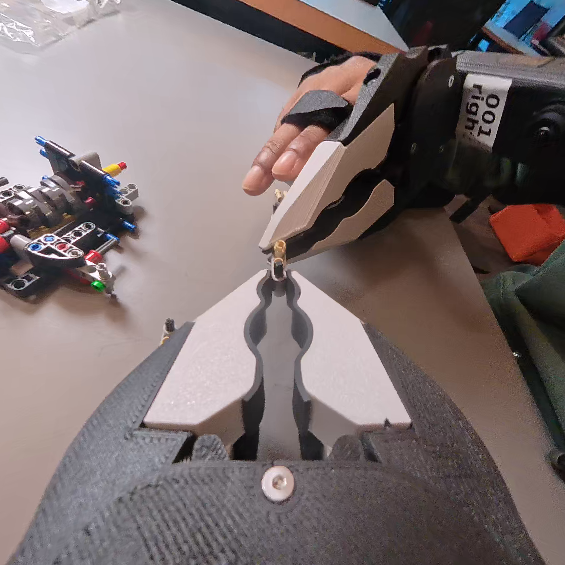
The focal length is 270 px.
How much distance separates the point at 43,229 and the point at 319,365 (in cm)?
19.3

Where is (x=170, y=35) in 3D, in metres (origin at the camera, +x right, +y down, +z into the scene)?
(-0.155, -0.341, 0.401)

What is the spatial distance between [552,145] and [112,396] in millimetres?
223

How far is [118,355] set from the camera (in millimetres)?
150

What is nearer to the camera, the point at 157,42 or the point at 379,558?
the point at 379,558

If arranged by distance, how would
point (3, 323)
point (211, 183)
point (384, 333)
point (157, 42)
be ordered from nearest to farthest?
point (3, 323), point (384, 333), point (211, 183), point (157, 42)

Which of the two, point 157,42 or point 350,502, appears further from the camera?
point 157,42

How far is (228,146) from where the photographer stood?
0.299 m

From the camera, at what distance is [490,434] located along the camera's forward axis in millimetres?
199

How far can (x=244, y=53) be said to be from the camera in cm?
45.2

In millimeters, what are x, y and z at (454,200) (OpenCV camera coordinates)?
(1196, -553, 1929)

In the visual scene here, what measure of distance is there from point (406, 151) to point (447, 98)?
0.131 ft

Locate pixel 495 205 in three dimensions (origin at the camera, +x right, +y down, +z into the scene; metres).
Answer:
(1.754, -0.616, 2.285)

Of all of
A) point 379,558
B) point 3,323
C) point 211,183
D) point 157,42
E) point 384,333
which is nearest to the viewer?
point 379,558

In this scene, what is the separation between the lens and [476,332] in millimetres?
258

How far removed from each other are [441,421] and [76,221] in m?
0.228

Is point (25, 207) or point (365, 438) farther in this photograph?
point (25, 207)

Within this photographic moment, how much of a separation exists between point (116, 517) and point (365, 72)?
24.6 cm

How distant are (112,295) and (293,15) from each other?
0.574 m

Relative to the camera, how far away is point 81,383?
13.8 cm

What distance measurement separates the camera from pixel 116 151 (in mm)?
241

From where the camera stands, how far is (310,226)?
0.146m

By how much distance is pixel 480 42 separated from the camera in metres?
3.352
